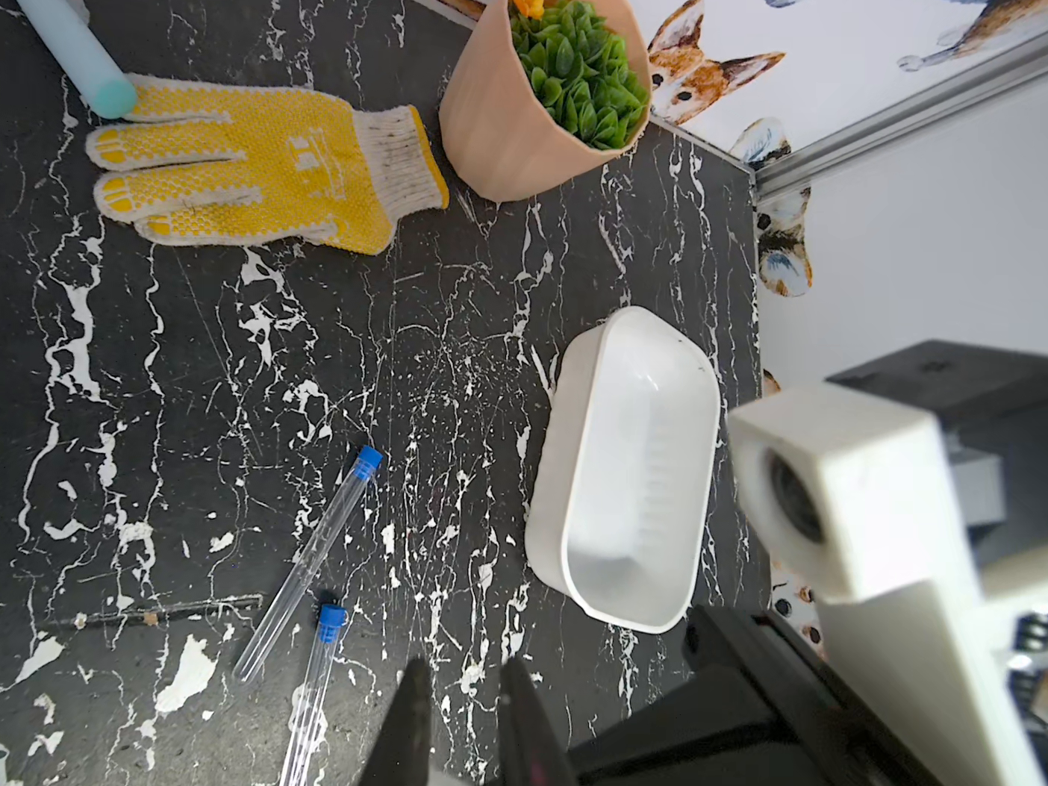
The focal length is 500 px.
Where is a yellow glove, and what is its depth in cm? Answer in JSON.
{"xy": [263, 167], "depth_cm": 32.8}
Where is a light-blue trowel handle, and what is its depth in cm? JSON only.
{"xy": [66, 34], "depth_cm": 27.2}
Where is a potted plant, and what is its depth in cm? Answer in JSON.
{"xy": [534, 96], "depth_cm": 31.2}
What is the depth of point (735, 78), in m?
0.56
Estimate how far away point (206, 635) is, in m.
0.31
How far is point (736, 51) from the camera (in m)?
0.53
